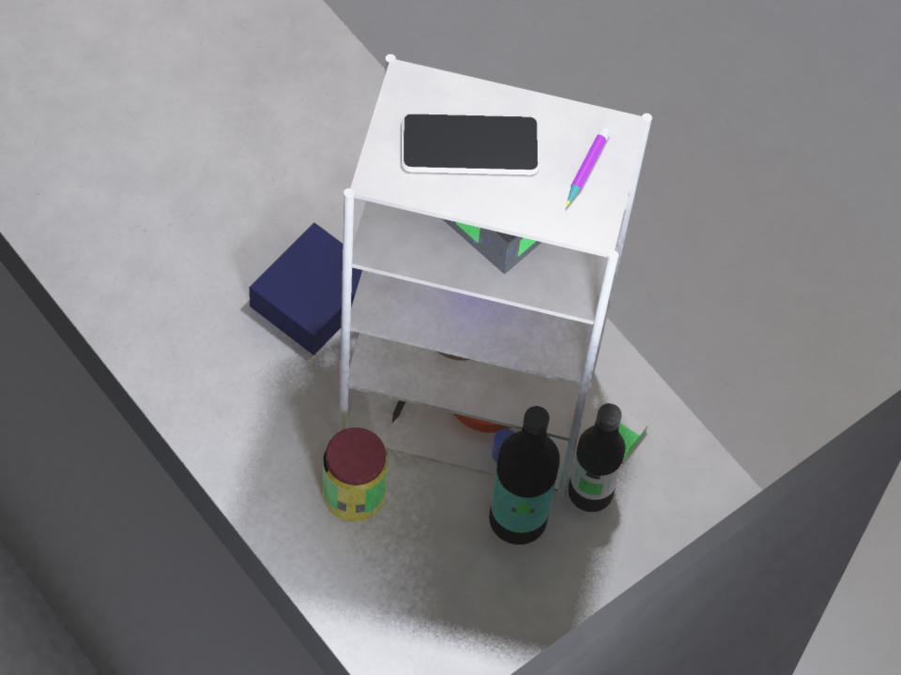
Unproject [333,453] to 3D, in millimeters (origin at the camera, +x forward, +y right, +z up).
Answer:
(3080, -147, -145)

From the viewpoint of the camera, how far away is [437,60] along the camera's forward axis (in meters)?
4.481

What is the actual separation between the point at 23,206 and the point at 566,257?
0.905 metres

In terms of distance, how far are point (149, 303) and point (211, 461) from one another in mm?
251

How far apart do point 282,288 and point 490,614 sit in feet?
1.705

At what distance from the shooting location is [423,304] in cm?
296.6

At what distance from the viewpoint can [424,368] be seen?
122.04 inches

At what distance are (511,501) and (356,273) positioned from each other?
41.8 cm

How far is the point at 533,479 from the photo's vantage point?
118.15 inches

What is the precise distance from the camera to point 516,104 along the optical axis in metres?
2.735

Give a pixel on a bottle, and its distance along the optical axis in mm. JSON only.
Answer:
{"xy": [525, 481], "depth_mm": 3003}

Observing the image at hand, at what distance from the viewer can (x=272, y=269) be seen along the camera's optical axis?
10.754 feet

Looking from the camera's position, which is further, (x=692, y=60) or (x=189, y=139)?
(x=692, y=60)

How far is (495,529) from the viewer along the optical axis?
316.8cm

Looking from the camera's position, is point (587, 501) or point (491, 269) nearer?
point (491, 269)

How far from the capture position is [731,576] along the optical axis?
2.751 m

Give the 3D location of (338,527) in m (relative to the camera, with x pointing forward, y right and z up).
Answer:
(3.171, -0.145, -0.246)

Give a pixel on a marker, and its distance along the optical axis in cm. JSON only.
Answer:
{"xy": [587, 163], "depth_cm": 268.9}

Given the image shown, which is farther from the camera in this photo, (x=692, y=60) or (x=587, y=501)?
(x=692, y=60)
